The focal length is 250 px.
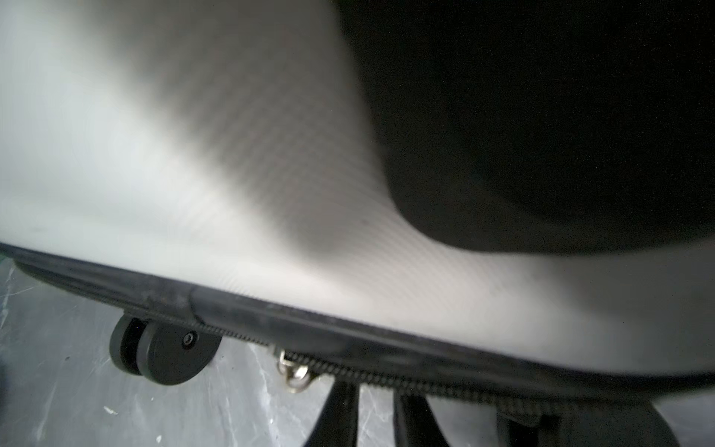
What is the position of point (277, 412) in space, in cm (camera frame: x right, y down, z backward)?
(-6.9, 13.1, -17.7)

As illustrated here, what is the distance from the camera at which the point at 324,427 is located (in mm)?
60

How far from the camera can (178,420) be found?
19.2 centimetres

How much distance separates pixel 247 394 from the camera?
18.7 centimetres

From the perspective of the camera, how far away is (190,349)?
181 millimetres

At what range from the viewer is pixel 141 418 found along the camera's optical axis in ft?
0.654

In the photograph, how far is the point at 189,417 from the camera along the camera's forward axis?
19.1 cm

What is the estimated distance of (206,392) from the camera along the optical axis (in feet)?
0.643

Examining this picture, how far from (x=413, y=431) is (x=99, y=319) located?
1.177 ft

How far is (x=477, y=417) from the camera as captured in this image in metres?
0.150

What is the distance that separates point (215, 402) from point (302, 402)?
0.241ft

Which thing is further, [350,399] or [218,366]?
[218,366]

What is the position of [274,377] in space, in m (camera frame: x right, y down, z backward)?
(-0.075, 0.114, -0.188)

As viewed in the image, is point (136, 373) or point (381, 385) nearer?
point (381, 385)

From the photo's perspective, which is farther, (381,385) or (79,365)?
(79,365)

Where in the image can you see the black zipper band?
(386,348)

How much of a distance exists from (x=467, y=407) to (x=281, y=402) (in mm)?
127

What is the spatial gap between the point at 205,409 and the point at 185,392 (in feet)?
0.084
